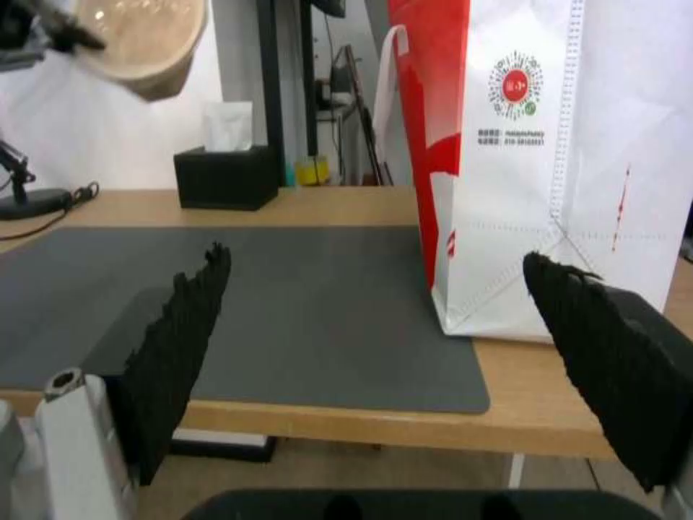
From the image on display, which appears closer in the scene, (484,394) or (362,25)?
(484,394)

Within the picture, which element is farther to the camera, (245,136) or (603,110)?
(245,136)

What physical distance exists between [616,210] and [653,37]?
0.109m

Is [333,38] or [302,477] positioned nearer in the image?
[302,477]

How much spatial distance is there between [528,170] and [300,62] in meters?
1.236

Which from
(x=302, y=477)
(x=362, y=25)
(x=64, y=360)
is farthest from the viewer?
(x=362, y=25)

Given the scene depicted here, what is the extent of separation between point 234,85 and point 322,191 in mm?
346

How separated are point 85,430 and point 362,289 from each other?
0.432m

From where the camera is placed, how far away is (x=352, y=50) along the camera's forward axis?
9.177ft

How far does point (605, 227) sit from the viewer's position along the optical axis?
1.081 ft

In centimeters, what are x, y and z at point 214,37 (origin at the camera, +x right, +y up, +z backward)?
(-33.4, 41.6, -86.9)

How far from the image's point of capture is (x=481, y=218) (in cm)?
35.0

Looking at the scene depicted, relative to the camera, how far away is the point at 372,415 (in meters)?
0.323

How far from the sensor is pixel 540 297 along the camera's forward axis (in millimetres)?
117

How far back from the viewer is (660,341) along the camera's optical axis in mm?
79

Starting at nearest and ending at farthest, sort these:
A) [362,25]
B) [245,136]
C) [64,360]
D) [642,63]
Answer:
1. [642,63]
2. [64,360]
3. [245,136]
4. [362,25]

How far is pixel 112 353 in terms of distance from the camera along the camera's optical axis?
0.251 ft

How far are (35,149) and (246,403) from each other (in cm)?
110.8

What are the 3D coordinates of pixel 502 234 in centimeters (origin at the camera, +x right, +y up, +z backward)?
(15.3, 1.9, -34.9)

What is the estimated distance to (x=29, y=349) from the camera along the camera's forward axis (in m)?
0.417

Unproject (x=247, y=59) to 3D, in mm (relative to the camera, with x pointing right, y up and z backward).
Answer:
(-296, 442, -1026)

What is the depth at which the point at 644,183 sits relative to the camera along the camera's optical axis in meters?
0.316
